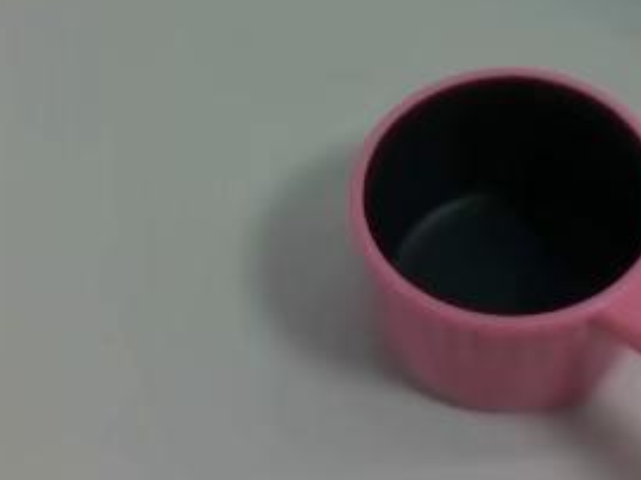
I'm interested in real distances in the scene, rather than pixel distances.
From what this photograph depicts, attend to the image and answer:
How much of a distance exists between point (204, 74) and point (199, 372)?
0.121 meters

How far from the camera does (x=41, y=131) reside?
0.494 metres

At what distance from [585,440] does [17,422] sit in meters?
0.164

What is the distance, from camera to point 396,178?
42.2cm

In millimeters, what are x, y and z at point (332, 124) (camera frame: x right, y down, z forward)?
(4, -39, 487)

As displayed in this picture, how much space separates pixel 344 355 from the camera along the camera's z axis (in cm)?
43.3

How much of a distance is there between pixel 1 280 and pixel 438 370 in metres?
0.145

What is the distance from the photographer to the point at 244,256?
457 millimetres

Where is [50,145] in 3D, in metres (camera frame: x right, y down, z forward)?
(-0.090, -0.032, 0.490)

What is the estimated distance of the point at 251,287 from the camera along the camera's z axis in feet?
1.476

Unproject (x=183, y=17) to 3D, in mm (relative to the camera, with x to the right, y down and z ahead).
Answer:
(-50, -81, 522)

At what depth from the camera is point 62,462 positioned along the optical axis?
0.419 meters

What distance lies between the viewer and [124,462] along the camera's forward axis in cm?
41.8

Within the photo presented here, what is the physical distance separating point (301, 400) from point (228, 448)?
25mm

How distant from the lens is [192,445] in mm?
419

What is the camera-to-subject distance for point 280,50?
0.509 m

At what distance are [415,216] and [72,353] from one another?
0.367 ft

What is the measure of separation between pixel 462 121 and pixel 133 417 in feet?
0.426
